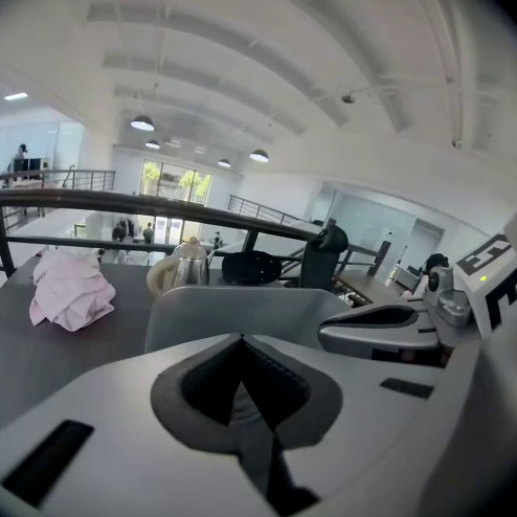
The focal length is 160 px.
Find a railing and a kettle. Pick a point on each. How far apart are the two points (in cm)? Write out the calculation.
Railing: pixel (134, 204), depth ~ 57.1 cm
Kettle: pixel (187, 266), depth ~ 43.7 cm
Gap in the image plane ~ 37.9 cm
Depth gap = 57.1 - 43.7 = 13.4 cm
Total distance = sqrt(gap in the image plane**2 + depth gap**2) = sqrt(37.9**2 + 13.4**2) = 40.2 cm
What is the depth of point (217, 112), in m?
3.740
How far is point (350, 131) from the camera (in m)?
2.792
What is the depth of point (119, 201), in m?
0.535
